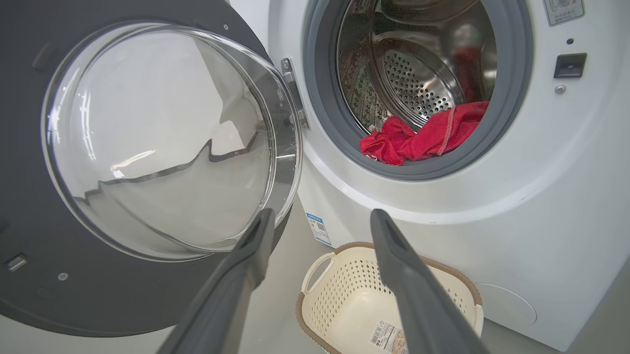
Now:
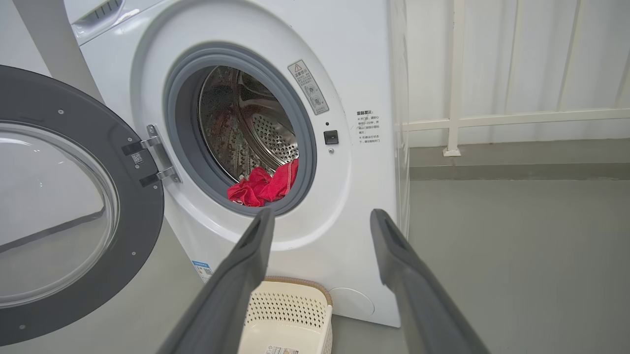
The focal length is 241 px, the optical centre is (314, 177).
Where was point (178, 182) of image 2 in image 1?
[306, 128]
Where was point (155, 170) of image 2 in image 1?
[289, 112]
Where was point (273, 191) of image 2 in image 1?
[420, 147]
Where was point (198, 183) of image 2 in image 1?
[327, 130]
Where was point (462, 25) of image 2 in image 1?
out of view
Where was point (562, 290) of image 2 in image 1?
out of view
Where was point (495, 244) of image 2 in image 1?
out of view
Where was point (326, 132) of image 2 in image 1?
[561, 57]
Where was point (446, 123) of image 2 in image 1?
out of view
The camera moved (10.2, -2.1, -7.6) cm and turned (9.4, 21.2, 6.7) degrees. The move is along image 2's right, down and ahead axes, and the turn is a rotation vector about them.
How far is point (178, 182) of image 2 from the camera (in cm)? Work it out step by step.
Match in image 1: (306, 128)
Lens distortion: small
With the camera's turn undone = (306, 128) rotated by (-9.4, -21.2, -6.7) degrees = (208, 173)
Shift in x = 208 - 178 = 30 px
Pixels from centre = 208 - 314 = -106 px
Depth = (focal length × move right - pixels from centre × move ahead) / shift = (241 × 10.2 - (-106) × (-7.6)) / 30 = (2458.2 - 805.6) / 30 = 1652.6 / 30 = 55.1 cm
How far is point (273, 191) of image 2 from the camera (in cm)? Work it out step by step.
Match in image 1: (420, 147)
Lens distortion: small
With the camera's turn undone = (420, 147) rotated by (-9.4, -21.2, -6.7) degrees = (323, 182)
Shift in x = 323 - 273 = 50 px
Pixels from centre = 323 - 314 = 9 px
Depth = (focal length × move right - pixels from centre × move ahead) / shift = (241 × 10.2 - 9 × (-7.6)) / 50 = (2458.2 - (-68.4)) / 50 = 2526.6 / 50 = 50.5 cm
